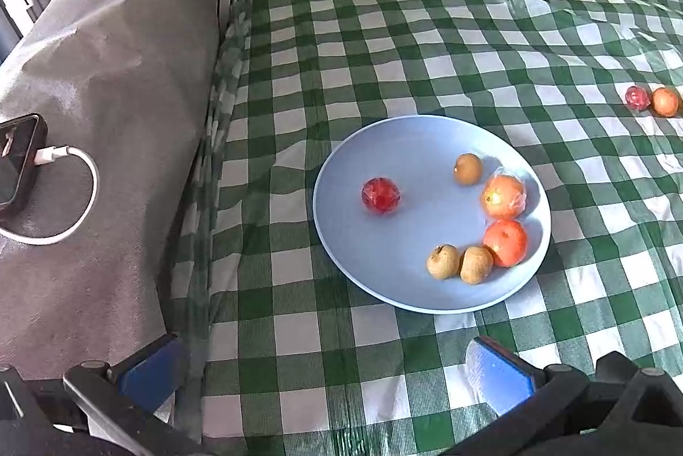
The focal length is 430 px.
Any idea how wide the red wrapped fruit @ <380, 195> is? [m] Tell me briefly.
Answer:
The red wrapped fruit @ <380, 195> is roughly 0.032 m across.
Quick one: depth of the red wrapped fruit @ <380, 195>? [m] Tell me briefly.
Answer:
Relative to the camera, the red wrapped fruit @ <380, 195> sits at a depth of 0.344 m.
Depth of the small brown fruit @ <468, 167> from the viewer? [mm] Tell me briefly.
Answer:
From the lens, the small brown fruit @ <468, 167> is about 361 mm away.
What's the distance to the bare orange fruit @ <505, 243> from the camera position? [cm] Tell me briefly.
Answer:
The bare orange fruit @ <505, 243> appears at a camera distance of 31.0 cm.
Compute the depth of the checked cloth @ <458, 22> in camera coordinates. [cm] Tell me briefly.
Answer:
The distance from the camera to the checked cloth @ <458, 22> is 50.2 cm.
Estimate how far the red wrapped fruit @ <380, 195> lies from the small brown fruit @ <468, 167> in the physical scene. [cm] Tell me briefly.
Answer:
Straight-line distance, the small brown fruit @ <468, 167> to the red wrapped fruit @ <380, 195>: 8.6 cm.
